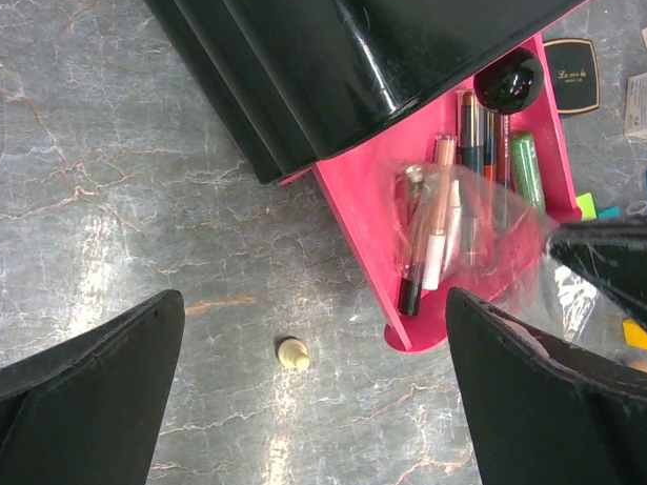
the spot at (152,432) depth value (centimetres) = 12
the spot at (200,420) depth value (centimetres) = 32
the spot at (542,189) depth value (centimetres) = 34
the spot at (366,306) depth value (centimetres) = 36
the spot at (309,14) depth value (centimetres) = 16
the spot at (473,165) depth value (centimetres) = 30
